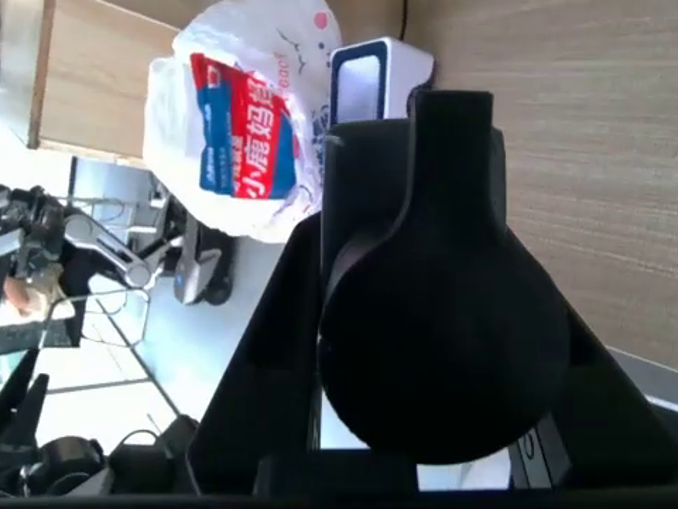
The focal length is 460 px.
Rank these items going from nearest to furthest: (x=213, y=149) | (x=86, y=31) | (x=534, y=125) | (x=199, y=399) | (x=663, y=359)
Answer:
(x=663, y=359)
(x=534, y=125)
(x=213, y=149)
(x=86, y=31)
(x=199, y=399)

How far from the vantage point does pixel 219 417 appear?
0.242 ft

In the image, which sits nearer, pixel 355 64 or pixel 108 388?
pixel 355 64

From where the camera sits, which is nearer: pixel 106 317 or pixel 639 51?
pixel 639 51

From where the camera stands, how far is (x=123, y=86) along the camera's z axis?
902 mm

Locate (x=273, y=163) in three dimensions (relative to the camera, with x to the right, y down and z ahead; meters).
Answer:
(-0.073, -0.103, 0.524)

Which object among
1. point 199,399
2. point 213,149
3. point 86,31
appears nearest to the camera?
point 213,149

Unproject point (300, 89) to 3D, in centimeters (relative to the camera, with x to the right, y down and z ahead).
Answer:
(-4.2, -18.4, 51.4)

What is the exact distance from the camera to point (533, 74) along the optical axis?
377 mm

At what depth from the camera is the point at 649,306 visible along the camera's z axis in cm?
29.6

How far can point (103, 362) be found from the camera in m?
3.073

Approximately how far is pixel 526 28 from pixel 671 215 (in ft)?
0.667

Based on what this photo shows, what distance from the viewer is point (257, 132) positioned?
513 millimetres

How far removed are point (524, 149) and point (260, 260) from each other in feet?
5.979

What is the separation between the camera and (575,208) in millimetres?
339

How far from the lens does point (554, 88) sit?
0.361m

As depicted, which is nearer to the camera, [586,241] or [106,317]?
[586,241]

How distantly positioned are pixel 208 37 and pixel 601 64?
0.417m

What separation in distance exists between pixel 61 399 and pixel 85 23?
256.9 cm

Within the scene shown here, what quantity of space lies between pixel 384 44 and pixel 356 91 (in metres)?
0.053

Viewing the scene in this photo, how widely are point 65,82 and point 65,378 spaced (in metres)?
2.592

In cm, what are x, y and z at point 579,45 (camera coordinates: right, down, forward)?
(18.8, -16.2, 34.7)

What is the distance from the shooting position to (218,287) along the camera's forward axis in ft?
7.295
